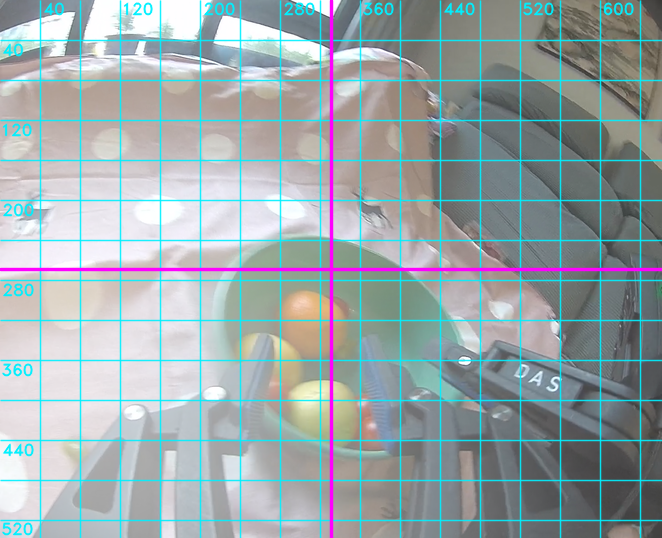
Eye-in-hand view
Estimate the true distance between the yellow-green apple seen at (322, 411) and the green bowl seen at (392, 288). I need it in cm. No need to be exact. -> 15 centimeters
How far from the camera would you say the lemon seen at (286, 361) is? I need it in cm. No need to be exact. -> 18 centimeters
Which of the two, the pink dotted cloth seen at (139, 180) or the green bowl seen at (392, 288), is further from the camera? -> the pink dotted cloth
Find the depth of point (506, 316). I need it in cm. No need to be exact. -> 48 centimeters
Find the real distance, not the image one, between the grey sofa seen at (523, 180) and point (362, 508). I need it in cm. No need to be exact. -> 82 centimeters
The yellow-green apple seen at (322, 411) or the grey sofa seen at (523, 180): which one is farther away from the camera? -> the grey sofa
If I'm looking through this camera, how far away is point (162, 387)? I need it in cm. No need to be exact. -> 15 centimeters
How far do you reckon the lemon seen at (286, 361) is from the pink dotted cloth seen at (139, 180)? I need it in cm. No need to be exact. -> 35 centimeters
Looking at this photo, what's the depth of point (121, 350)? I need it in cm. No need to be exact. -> 17 centimeters
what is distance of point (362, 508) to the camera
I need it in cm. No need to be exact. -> 13 centimeters
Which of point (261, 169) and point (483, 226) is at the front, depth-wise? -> point (261, 169)
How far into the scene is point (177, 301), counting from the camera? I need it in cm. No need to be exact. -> 20 centimeters
